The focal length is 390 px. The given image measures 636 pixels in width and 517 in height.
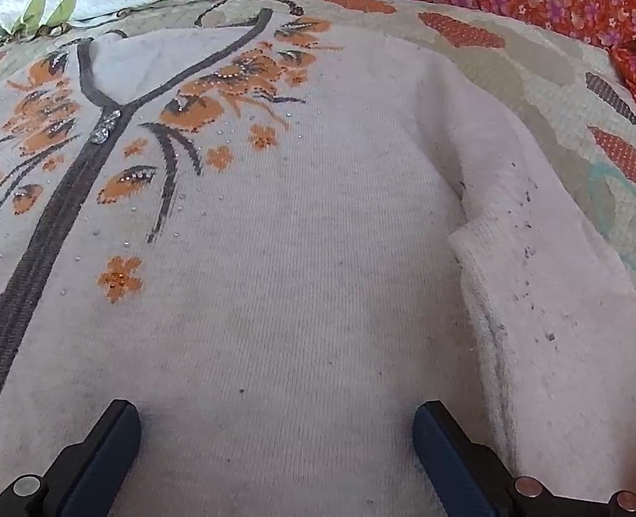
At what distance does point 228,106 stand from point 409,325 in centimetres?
15.1

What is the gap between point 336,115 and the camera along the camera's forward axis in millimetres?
199

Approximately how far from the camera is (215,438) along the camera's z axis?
4.13 inches

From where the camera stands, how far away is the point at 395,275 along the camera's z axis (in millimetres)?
142

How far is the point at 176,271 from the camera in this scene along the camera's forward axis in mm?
137

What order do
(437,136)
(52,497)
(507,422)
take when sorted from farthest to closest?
(437,136), (507,422), (52,497)

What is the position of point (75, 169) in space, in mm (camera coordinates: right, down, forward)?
(-123, -50, 171)

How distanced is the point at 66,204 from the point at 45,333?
2.70 inches

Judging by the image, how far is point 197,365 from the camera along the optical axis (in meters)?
0.12

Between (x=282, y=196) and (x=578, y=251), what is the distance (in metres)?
0.15

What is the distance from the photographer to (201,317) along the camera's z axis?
12.7cm

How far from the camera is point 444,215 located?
0.16 metres

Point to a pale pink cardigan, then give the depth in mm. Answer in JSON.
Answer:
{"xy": [283, 274], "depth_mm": 139}

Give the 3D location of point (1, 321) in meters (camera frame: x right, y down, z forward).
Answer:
(-0.125, 0.022, 0.117)

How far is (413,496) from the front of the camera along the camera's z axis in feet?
0.32

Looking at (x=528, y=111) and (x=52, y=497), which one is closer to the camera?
(x=52, y=497)

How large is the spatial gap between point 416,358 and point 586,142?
238 millimetres

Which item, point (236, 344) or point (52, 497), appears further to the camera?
point (236, 344)
